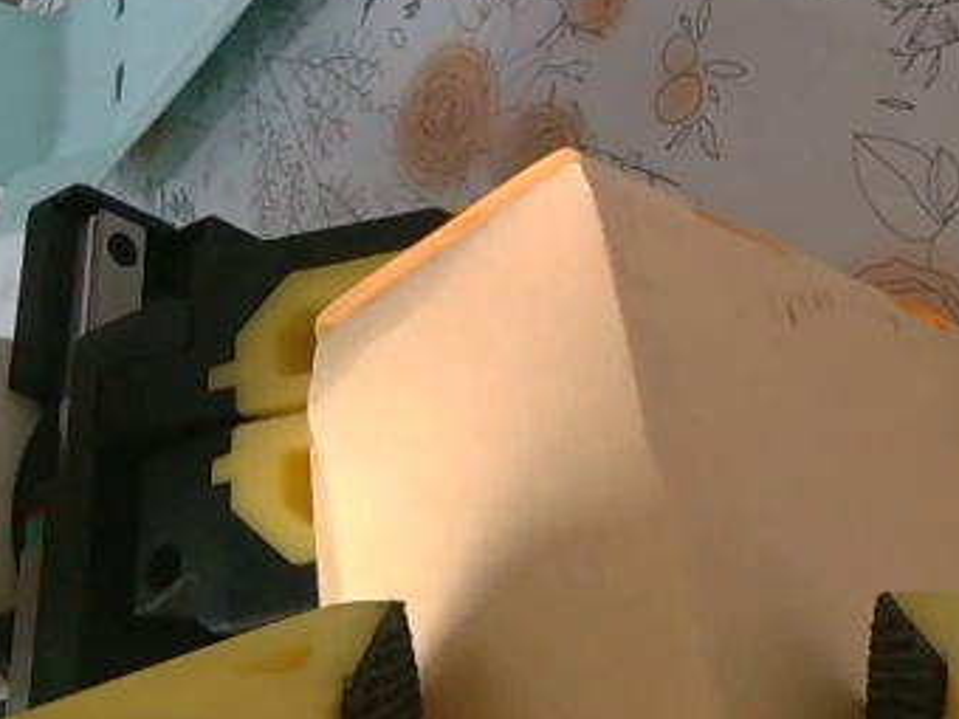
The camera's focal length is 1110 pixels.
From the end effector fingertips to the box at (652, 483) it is 1.5 centimeters.
